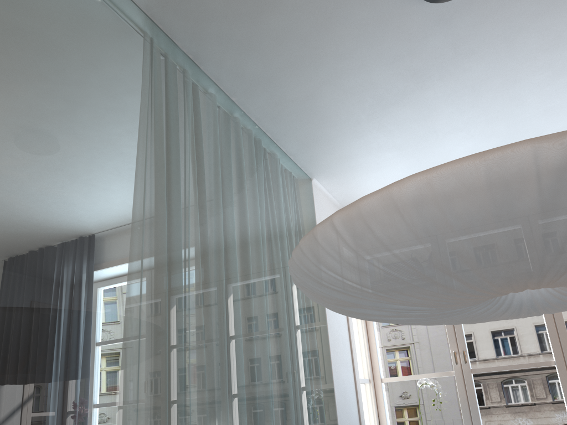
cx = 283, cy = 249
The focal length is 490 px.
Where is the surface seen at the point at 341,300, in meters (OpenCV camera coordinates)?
(0.18, 0.16, 1.51)

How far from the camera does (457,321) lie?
1.75 metres

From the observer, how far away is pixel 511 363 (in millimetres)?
53668

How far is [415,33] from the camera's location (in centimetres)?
225

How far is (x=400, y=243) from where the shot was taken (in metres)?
1.12

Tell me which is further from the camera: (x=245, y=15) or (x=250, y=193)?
(x=250, y=193)

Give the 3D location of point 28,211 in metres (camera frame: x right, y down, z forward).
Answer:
(-0.68, -0.10, 1.30)

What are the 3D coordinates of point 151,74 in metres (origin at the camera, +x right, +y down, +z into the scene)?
(-0.53, -0.70, 1.96)

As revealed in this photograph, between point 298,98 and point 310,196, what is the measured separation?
3.09ft

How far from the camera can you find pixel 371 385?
153 inches

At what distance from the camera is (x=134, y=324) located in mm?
1580

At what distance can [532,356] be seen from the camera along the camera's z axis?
52.5 m

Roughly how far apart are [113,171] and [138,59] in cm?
54

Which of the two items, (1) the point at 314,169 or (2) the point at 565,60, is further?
(1) the point at 314,169

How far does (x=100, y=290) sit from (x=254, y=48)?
1381 millimetres

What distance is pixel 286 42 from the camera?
2240mm

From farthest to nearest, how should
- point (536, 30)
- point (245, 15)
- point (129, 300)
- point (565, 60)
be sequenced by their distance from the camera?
point (565, 60), point (536, 30), point (245, 15), point (129, 300)

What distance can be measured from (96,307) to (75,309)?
0.26 ft

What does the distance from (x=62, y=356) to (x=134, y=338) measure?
285mm

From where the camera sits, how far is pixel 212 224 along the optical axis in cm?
216

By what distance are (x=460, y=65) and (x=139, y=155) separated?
1699 millimetres

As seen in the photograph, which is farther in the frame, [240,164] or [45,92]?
[240,164]

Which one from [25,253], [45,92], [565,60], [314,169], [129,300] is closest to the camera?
[25,253]
